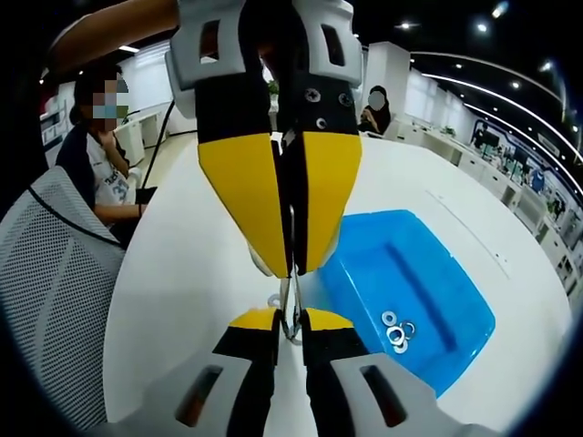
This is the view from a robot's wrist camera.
The washer at pixel (x=273, y=299) — depth?
(A) 250 mm
(B) 159 mm
(C) 395 mm
(B) 159 mm
need distance the surface at (x=143, y=144) to the washer at pixel (x=273, y=299)
(A) 2310 mm
(B) 4327 mm
(C) 1233 mm
(B) 4327 mm
How far from the camera would you say the surface at (x=159, y=318) is?
(A) 189 mm
(B) 125 mm
(C) 285 mm
(B) 125 mm
Estimate, in the real 3D scene, the distance from the surface at (x=414, y=277) to the surface at (x=323, y=277).
(A) 106 mm
(B) 67 mm
(A) 106 mm
What's the depth to the surface at (x=323, y=277)?
(A) 341 mm
(B) 673 mm
(C) 1328 mm
(D) 173 mm
(D) 173 mm
Which has the larger distance to the camera, the surface at (x=403, y=310) or the surface at (x=414, y=277)?
(A) the surface at (x=403, y=310)
(B) the surface at (x=414, y=277)
(B) the surface at (x=414, y=277)
Given the surface at (x=143, y=144) and the surface at (x=422, y=279), return the one closer to the camera.
(A) the surface at (x=143, y=144)
(B) the surface at (x=422, y=279)
(B) the surface at (x=422, y=279)
the depth at the surface at (x=178, y=282)?
(A) 91 mm
(B) 30 mm
(C) 159 mm
(D) 52 mm
(C) 159 mm
